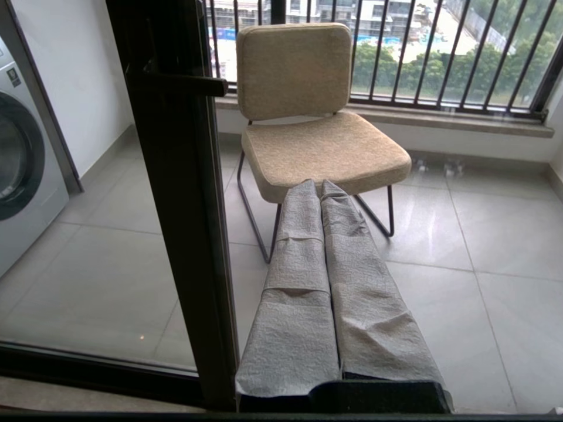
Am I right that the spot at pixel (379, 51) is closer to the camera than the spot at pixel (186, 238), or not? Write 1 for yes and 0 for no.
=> 0
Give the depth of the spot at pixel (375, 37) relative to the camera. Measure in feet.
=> 6.3
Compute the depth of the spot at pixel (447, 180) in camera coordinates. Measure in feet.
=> 6.6
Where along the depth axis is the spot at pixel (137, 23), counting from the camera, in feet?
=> 1.4
